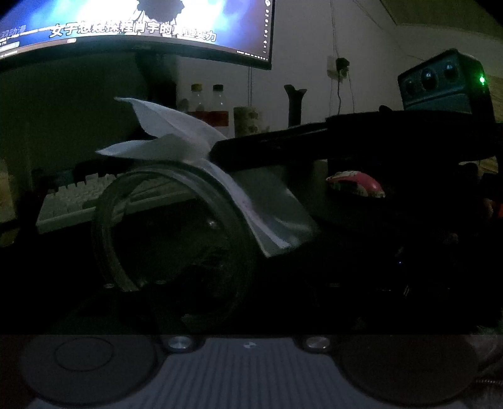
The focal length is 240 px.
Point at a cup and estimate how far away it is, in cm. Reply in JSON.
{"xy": [248, 121], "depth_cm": 58.3}
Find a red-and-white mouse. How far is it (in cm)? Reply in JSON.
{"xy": [355, 184], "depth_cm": 39.9}
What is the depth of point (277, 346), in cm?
6.0
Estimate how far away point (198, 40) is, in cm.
31.5
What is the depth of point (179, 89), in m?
0.562
